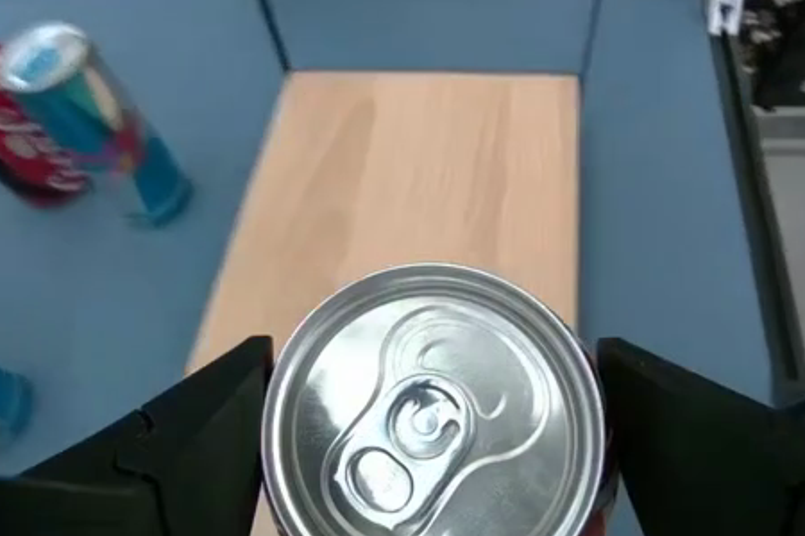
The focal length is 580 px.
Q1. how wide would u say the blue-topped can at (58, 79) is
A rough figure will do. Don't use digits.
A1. Five centimetres

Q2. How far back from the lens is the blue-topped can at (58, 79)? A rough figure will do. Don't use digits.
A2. Thirty-one centimetres

